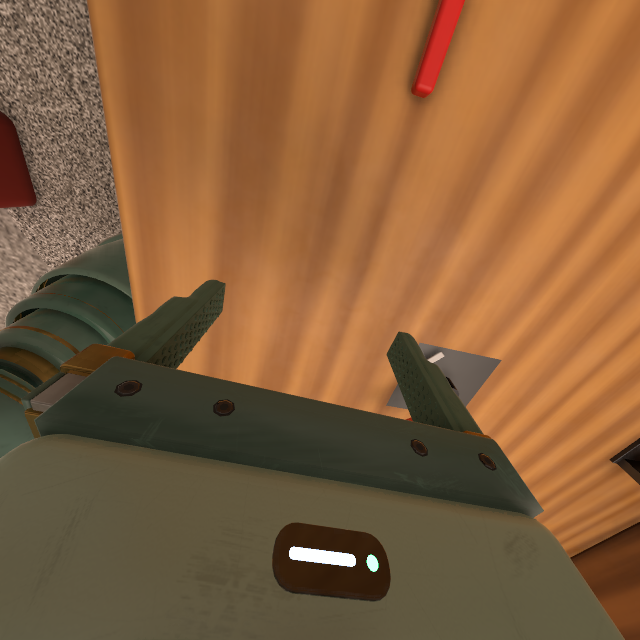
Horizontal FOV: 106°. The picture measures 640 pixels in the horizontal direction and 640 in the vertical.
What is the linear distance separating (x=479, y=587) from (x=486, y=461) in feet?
0.103

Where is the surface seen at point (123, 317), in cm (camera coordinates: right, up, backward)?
(-44.7, 0.6, -54.4)

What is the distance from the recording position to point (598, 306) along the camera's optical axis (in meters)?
0.223

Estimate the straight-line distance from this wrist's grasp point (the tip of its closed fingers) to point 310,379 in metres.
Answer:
0.133

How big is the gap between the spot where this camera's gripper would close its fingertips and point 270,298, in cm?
8.1

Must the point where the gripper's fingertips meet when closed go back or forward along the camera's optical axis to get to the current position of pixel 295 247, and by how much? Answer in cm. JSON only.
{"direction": "forward", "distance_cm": 4.5}

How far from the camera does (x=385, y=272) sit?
0.208 metres

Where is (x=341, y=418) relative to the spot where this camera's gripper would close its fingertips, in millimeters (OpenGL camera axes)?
(10, -25, 89)

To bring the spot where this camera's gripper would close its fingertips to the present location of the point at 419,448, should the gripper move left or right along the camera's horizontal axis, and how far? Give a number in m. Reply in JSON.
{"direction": "right", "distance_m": 0.031}

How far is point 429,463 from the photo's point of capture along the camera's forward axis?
0.059 m

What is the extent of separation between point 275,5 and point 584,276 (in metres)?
0.300

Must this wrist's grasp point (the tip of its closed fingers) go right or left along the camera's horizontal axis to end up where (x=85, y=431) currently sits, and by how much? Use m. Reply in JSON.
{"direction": "left", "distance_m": 0.038}

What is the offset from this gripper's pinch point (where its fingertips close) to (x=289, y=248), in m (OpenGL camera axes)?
(-0.020, 0.060, -0.045)

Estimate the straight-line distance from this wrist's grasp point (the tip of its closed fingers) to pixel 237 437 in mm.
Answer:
106

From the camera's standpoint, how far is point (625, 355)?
9.85 inches

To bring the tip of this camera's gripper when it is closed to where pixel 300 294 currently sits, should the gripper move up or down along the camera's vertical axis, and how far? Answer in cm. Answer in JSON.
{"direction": "up", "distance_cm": 2.4}

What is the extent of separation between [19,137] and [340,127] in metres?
1.379

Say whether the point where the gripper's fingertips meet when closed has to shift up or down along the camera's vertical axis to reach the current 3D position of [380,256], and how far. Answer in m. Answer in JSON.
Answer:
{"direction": "up", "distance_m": 0.054}

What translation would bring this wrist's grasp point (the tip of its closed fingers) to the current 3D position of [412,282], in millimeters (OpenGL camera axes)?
(87, 34, -59)

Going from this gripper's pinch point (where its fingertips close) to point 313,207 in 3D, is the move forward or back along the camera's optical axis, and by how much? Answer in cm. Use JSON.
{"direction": "forward", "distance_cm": 3.0}
